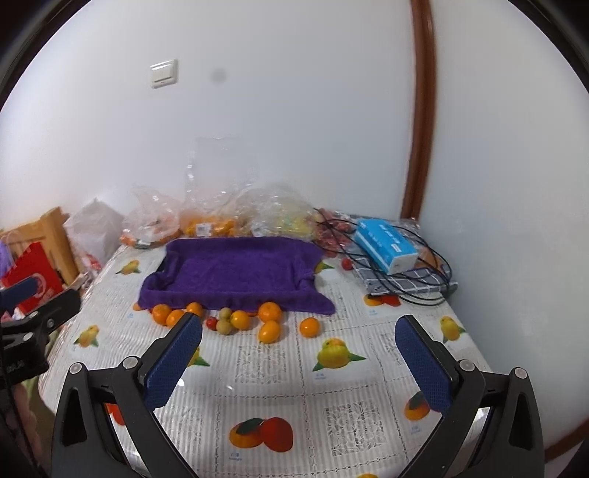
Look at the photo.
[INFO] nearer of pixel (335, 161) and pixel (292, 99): pixel (292, 99)
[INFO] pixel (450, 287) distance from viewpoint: 47.3 centimeters
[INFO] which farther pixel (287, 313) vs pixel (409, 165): pixel (409, 165)
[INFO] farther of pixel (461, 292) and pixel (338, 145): pixel (338, 145)
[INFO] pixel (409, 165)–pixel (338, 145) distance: 25.0 centimeters
